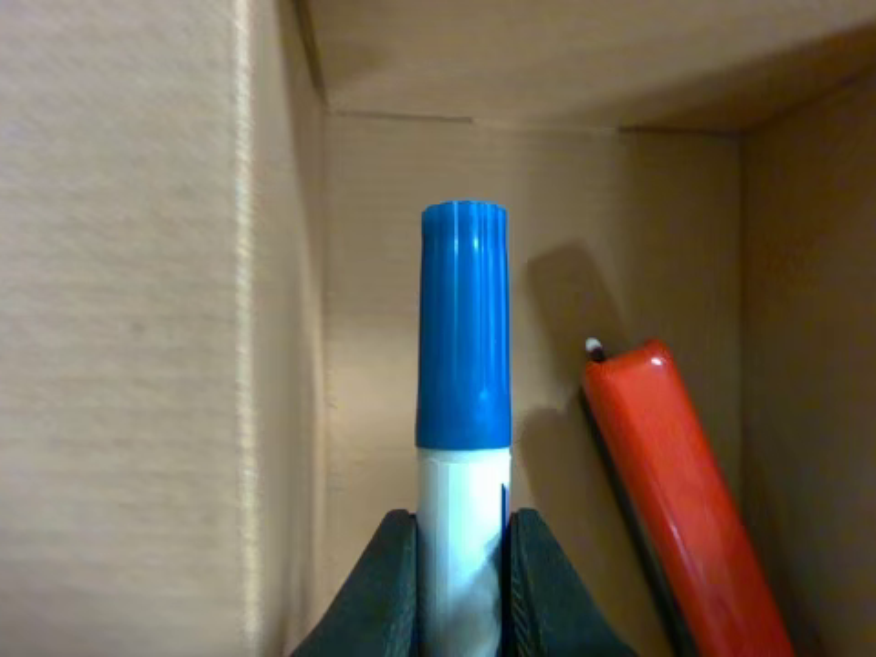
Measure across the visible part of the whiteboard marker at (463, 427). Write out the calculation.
Physical size ≈ 1.4 cm
Edge pixels: (417, 427), (510, 427)
Apparent size = 510 − 417 = 93 px
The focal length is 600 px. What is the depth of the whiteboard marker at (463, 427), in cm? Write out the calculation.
Depth = focal length × physical size / apparent size = 600 × 1.4 / 93 = 9.0 cm
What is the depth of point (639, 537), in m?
0.185
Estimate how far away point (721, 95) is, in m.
0.154
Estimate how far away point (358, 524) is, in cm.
17.0
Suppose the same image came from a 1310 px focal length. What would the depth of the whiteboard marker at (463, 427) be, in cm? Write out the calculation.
Depth = focal length × physical size / apparent size = 1310 × 1.4 / 93 = 19.7 cm
